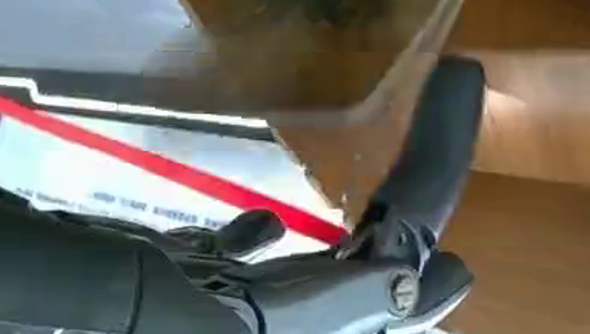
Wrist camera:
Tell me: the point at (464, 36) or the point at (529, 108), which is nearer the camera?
The point at (464, 36).
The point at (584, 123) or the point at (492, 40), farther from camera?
The point at (584, 123).
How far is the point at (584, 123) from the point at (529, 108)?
1.8cm.
